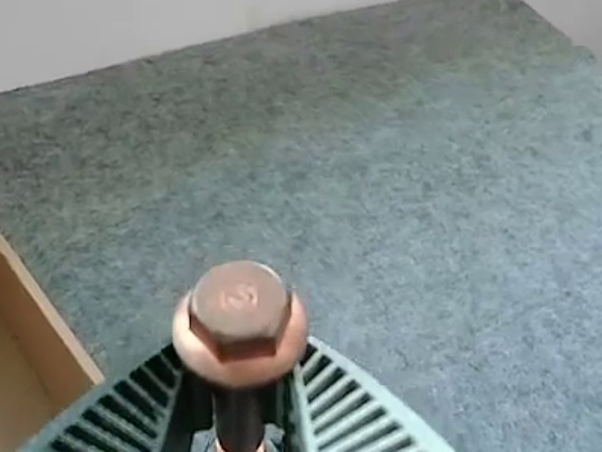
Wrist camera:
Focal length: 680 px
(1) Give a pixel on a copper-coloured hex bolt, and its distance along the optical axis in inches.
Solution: (238, 314), 4.3 inches
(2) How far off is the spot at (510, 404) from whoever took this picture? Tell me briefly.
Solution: About 13.8 inches.
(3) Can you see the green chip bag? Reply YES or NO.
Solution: NO.
